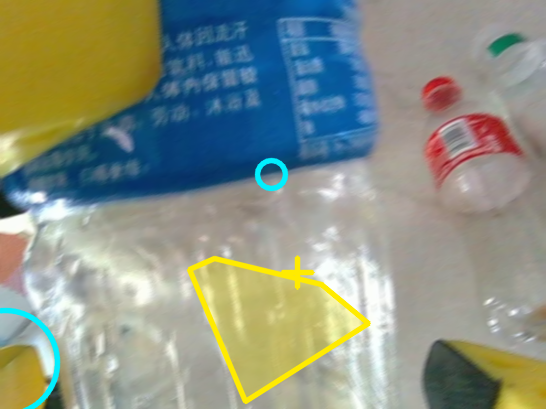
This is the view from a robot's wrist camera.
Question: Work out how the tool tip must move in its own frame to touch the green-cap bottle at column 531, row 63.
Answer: 238 millimetres right, 21 millimetres up, 288 millimetres forward

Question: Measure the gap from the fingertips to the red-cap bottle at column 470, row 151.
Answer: 279 millimetres

